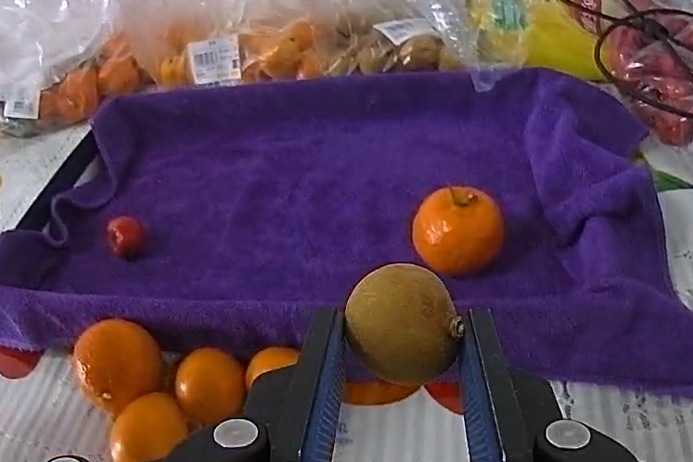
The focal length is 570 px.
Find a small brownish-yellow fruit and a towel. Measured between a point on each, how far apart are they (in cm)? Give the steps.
Small brownish-yellow fruit: pixel (403, 321), depth ≈ 11.1 cm
Towel: pixel (269, 196), depth ≈ 34.4 cm
Difference across the image ≈ 8.3 cm
Depth difference = 34.4 - 11.1 = 23.3 cm
Total distance = √(difference across the image² + depth difference²) = √(8.3² + 23.3²) = 24.7 cm
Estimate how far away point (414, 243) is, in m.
0.279
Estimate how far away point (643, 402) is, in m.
0.215
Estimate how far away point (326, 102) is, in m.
0.396
